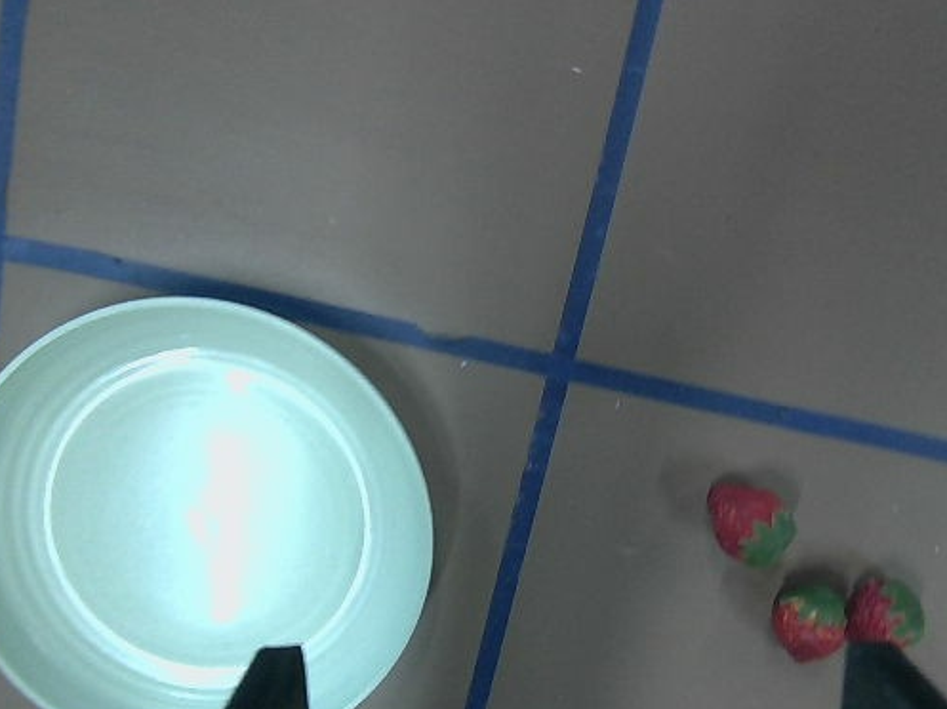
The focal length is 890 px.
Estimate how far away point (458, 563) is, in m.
0.400
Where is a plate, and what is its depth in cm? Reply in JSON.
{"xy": [185, 490], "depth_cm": 37.9}
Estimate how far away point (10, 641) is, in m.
0.376
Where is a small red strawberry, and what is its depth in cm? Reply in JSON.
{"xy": [753, 523], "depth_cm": 37.3}
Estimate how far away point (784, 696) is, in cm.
42.2
